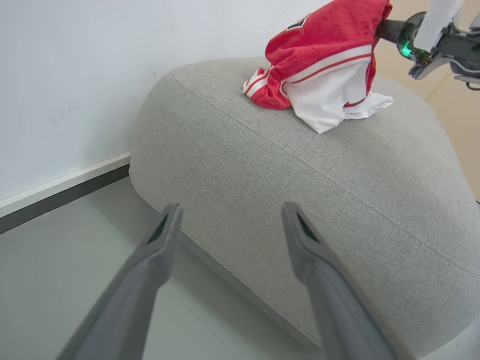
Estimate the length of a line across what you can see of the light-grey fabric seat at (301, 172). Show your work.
Physical size ≈ 50.5 cm
Endpoints: (178, 68), (474, 317)
Size in pixels = √((474 - 178)² + (317 - 68)²) = 387 px
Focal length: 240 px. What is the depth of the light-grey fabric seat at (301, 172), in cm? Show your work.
Depth = focal length · physical size / size in pixels = 240 · 50.5 / 387 = 31.3 cm
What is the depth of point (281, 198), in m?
0.31
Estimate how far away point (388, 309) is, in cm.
27.9
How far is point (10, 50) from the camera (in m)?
0.30
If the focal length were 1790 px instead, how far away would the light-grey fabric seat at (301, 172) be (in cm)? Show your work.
Depth = focal length · physical size / size in pixels = 1790 · 50.5 / 387 = 233.6 cm
